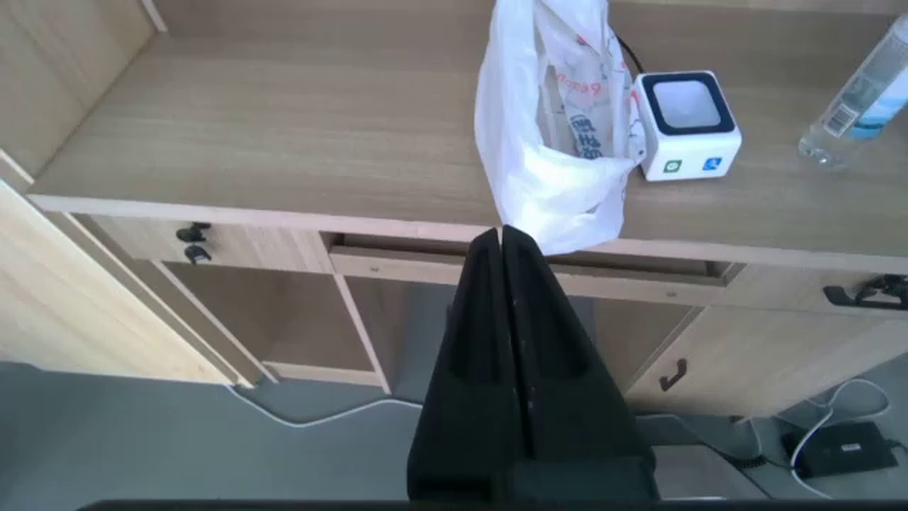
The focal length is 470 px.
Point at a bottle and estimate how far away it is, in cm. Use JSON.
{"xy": [868, 101], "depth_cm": 48.9}
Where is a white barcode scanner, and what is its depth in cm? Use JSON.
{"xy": [685, 112], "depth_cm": 52.5}
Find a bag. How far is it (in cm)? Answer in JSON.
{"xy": [559, 128], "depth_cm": 57.7}
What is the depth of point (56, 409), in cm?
115.4
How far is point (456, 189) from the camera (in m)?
0.537
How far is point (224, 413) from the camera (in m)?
1.143
